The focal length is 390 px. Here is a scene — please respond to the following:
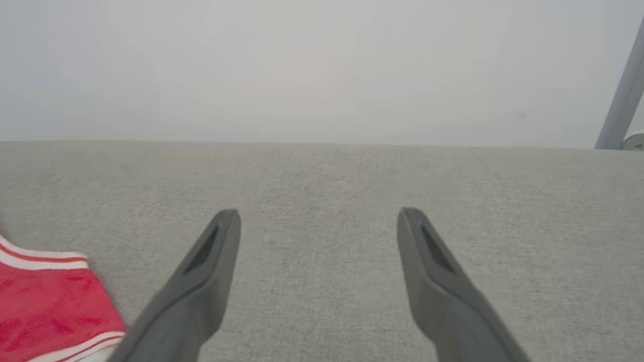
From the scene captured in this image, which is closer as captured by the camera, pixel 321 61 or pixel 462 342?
pixel 462 342

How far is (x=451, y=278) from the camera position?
82mm

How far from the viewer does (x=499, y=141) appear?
53.8 centimetres

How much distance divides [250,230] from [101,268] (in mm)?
109

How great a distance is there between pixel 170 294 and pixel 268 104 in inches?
19.27

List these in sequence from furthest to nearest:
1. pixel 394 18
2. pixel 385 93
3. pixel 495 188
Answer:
pixel 385 93
pixel 394 18
pixel 495 188

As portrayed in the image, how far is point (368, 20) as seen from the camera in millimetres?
463

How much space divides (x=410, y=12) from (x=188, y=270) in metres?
0.444

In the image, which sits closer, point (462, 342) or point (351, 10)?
point (462, 342)

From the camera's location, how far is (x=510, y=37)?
0.453m

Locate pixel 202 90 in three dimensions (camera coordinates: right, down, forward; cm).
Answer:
(-17.4, -13.0, 55.3)

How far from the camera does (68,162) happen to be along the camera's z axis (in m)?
0.416

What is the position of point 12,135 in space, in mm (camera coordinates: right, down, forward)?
(-549, -80, 662)

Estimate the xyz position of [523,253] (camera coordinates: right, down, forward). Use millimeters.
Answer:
(136, 49, 270)

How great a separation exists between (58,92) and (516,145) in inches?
27.20

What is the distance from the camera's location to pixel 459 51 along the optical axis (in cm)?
47.1

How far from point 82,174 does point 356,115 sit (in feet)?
1.123

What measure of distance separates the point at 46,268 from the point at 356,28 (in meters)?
0.398

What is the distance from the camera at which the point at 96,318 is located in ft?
0.777

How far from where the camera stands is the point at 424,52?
1.567 ft

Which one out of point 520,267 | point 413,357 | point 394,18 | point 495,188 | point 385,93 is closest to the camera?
point 413,357

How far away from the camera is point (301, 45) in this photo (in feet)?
1.616

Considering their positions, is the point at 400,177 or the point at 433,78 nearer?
the point at 400,177
